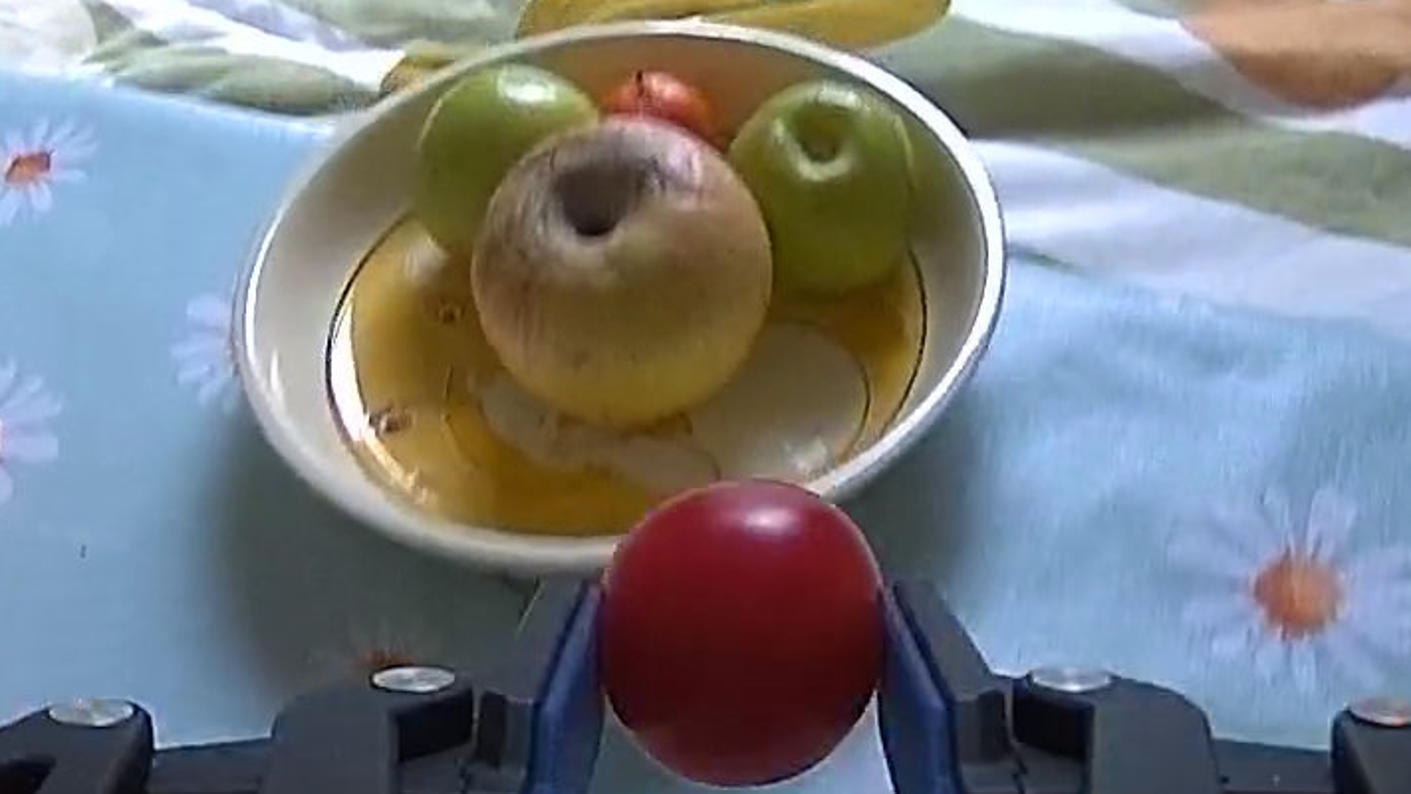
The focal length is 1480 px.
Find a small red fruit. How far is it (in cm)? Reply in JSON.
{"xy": [741, 632], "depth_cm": 13.0}
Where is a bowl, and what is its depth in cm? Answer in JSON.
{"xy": [955, 314], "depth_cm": 35.9}
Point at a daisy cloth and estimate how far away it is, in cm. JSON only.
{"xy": [1402, 475], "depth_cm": 34.3}
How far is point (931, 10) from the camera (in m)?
0.77
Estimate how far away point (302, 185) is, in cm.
40.1
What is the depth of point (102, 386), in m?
0.40
